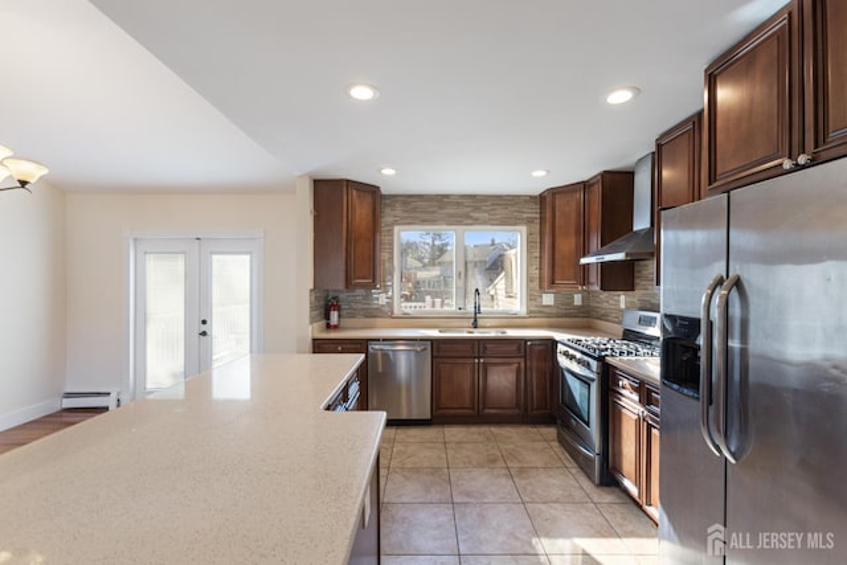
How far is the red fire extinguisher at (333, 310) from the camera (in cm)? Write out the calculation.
Edge pixels: (333, 296), (333, 329)
Actual size ≈ 35.0 cm
Size in pixels = 329 − 296 = 33 px
Focal length ≈ 370 px
Distance = focal length × actual size / size in pixels = 370 × 35.0 / 33 = 392.4 cm
